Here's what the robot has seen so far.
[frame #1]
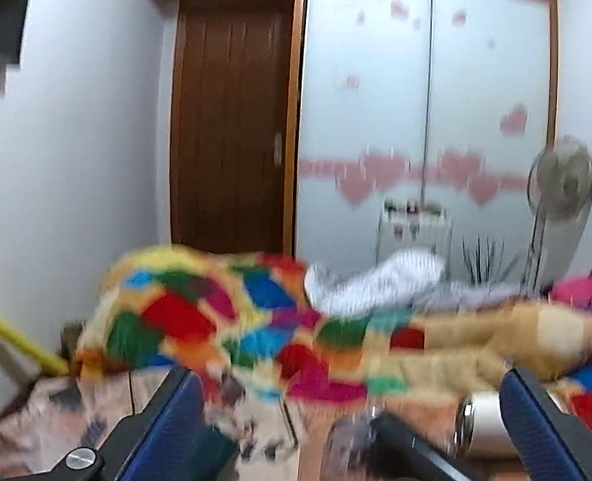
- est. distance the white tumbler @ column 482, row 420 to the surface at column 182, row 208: 2.9 meters
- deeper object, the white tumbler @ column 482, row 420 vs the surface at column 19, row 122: the surface at column 19, row 122
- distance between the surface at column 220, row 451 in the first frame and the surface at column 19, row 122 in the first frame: 1.5 meters
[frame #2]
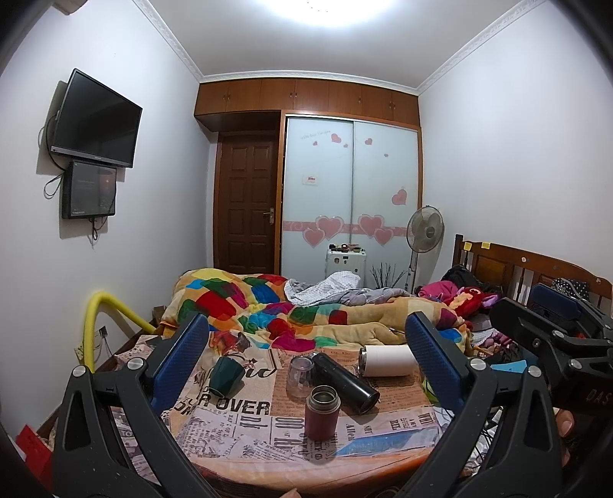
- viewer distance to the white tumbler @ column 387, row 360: 0.5 meters
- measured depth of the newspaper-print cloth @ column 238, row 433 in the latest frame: 0.3 meters
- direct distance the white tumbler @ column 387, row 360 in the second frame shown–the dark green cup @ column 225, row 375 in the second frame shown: 0.4 meters
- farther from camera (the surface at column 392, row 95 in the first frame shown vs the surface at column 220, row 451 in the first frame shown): the surface at column 392, row 95 in the first frame shown
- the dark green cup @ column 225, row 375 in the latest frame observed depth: 0.4 meters
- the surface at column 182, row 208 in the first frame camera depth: 3.1 meters
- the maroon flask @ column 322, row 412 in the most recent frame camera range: 0.3 meters
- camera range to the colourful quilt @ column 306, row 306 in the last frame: 1.1 meters
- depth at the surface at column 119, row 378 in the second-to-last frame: 0.8 meters
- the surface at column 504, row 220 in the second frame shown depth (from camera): 1.1 meters
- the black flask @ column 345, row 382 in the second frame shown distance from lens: 0.4 meters
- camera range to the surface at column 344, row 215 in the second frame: 2.4 meters
